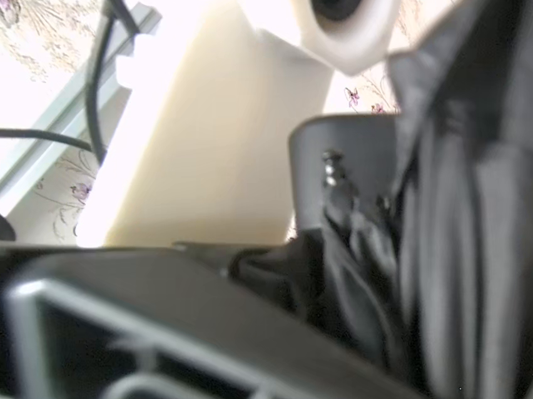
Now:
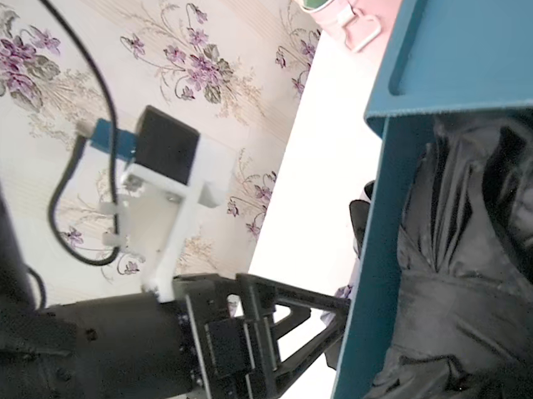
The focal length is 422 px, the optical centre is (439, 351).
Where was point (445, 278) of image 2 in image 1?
moved
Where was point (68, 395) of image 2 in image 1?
moved
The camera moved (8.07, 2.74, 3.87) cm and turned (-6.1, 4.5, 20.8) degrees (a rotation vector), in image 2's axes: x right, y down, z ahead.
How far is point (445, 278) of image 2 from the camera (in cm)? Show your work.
Same point in image 1: it moved, so can't triangulate
Depth ≈ 14.6 cm
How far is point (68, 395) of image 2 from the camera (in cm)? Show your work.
Same point in image 1: it moved, so can't triangulate
Depth ≈ 19.9 cm
